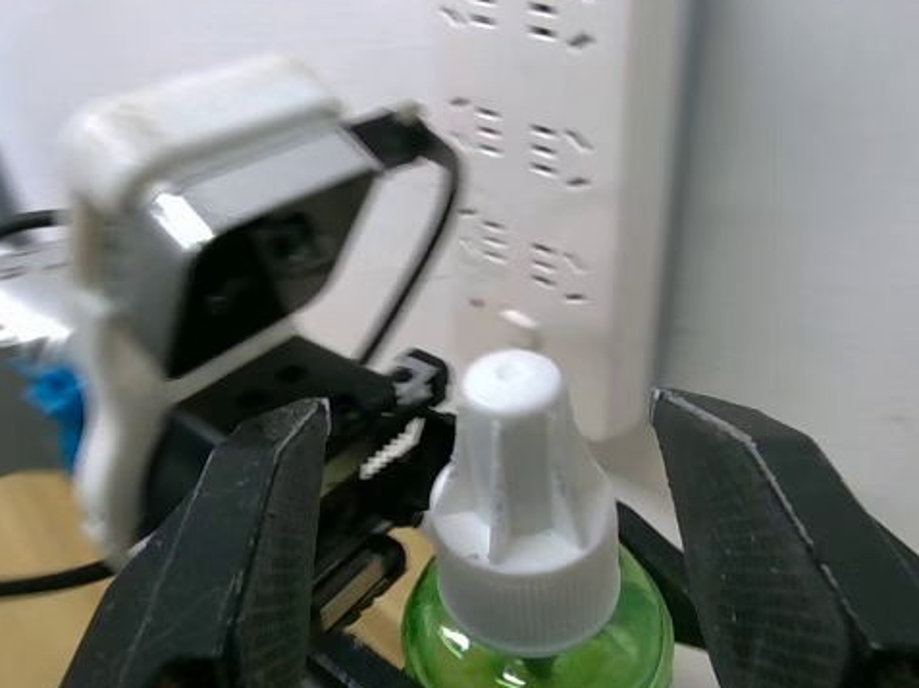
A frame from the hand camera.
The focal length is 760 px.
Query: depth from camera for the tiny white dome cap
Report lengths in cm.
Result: 11.0
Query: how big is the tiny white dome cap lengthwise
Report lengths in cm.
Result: 4.8
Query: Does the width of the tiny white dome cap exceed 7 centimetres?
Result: no
